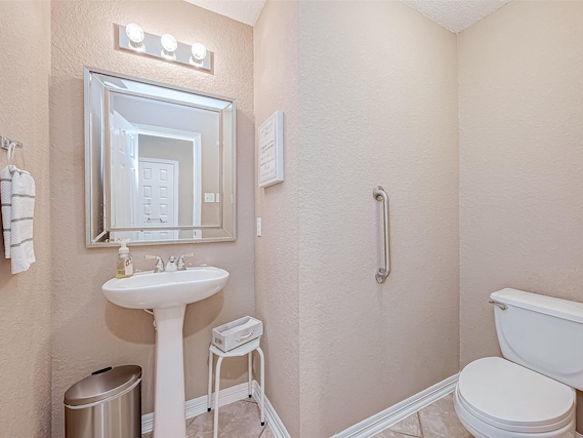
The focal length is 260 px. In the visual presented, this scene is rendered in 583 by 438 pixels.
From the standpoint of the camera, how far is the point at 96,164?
1.41 m

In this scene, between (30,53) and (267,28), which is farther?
(267,28)

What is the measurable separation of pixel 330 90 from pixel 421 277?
47.2 inches

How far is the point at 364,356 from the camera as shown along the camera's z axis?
1374mm

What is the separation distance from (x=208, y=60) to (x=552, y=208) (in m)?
2.13

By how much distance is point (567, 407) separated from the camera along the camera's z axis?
3.11 feet

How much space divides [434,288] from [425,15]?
1729 millimetres

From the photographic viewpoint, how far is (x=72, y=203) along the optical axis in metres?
1.38

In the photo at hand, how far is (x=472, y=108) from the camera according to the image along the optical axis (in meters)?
1.67

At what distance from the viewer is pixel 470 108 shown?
1684 mm

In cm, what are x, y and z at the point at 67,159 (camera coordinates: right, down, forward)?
(-111, -30, 136)

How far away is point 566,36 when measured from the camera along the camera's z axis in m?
1.26

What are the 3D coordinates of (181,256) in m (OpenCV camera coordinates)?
(-0.64, 0.22, 1.57)

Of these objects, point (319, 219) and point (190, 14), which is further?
point (190, 14)

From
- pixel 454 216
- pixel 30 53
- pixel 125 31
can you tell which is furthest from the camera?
pixel 454 216

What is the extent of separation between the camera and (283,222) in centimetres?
135

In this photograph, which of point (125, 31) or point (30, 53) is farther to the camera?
point (125, 31)

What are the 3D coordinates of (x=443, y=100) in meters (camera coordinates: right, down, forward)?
(1.01, -0.79, 1.67)

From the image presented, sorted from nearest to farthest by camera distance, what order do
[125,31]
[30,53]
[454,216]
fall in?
[30,53]
[125,31]
[454,216]

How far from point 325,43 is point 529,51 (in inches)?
47.3

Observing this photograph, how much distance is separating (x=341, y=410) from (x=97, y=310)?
4.48ft

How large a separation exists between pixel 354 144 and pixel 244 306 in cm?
122

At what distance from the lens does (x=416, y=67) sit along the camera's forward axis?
1.55 metres
